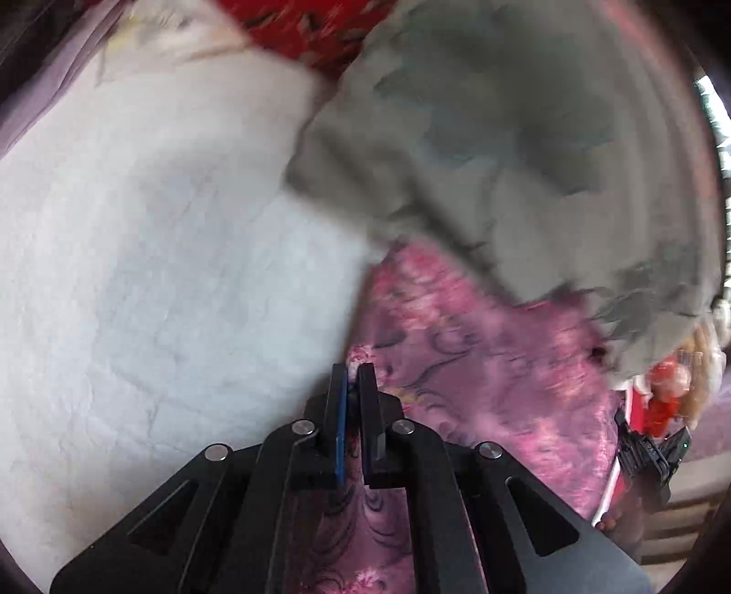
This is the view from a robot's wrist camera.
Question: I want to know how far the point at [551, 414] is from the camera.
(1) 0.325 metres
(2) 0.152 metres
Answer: (2) 0.152 metres

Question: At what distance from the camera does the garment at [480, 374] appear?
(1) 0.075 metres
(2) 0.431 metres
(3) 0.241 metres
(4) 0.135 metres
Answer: (4) 0.135 metres

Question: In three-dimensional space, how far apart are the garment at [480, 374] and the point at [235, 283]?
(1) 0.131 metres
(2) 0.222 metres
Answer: (1) 0.131 metres

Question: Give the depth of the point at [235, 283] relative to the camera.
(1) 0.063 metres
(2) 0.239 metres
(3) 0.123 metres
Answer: (3) 0.123 metres

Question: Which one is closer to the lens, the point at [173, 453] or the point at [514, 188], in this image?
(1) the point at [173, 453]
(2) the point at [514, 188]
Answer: (1) the point at [173, 453]

